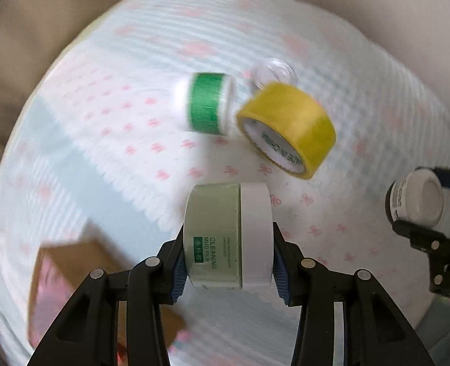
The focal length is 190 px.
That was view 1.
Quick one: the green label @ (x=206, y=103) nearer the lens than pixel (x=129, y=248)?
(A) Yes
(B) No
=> A
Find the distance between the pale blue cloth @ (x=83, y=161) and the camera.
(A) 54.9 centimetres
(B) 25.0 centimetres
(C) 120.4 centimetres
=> B
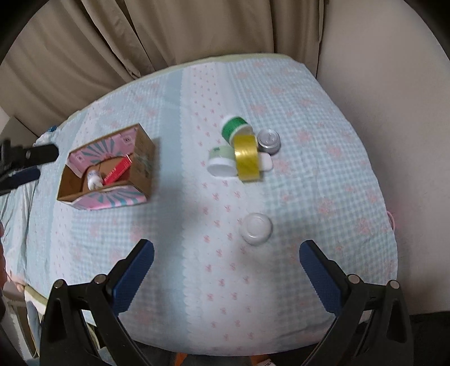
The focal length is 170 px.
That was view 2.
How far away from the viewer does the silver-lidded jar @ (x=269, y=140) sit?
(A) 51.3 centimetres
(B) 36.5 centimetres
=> B
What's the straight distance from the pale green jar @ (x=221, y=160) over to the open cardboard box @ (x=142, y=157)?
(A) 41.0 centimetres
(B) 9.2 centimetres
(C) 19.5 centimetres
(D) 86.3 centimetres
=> C
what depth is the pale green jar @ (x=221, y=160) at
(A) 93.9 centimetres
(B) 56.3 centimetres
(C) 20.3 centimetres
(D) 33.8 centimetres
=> D
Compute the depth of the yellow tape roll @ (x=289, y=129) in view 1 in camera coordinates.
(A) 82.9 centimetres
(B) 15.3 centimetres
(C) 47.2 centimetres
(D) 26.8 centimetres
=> B
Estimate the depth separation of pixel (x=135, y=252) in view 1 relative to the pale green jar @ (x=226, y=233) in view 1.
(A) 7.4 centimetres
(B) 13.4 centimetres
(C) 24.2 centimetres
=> B
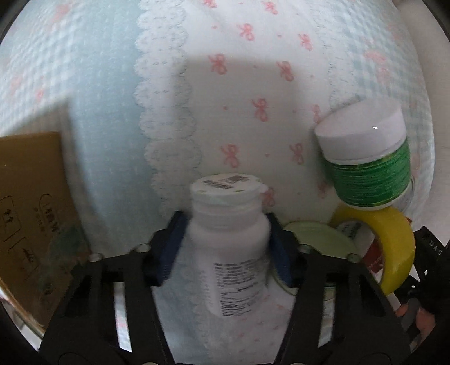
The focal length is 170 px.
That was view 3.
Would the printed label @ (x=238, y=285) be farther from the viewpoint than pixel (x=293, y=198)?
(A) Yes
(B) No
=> B
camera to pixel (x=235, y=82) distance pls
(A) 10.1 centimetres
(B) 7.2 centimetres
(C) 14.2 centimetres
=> A
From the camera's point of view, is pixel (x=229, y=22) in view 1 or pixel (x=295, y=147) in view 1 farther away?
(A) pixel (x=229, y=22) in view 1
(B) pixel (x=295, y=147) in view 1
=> A
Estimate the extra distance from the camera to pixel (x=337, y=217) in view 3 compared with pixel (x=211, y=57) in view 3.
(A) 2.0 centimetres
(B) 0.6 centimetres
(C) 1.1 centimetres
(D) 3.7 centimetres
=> D
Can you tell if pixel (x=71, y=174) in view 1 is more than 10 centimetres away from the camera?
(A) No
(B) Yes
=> B
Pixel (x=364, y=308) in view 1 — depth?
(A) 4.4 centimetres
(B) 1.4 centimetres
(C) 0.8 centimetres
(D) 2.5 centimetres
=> A
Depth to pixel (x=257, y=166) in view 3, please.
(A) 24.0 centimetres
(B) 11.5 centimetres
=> B
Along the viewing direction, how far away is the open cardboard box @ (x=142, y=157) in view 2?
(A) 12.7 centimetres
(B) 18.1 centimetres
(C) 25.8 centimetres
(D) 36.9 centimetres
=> D
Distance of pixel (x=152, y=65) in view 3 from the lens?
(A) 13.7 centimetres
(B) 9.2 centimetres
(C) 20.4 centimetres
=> B
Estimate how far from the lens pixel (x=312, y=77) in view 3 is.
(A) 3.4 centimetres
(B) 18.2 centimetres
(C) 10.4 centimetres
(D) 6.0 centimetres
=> C
